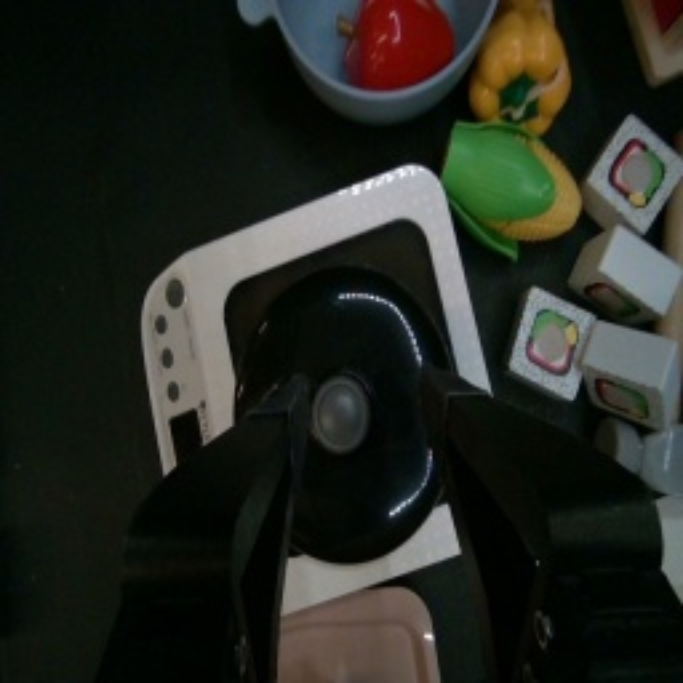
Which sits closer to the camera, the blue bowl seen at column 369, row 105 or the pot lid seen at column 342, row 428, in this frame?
The pot lid

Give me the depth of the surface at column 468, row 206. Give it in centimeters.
Approximately 23.0 centimeters

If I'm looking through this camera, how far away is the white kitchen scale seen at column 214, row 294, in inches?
Approximately 8.7 inches

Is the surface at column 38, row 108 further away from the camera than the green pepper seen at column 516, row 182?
Yes

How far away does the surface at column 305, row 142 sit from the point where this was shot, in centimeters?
Approximately 25.7 centimeters

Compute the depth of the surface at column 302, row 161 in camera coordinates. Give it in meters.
Approximately 0.256 meters

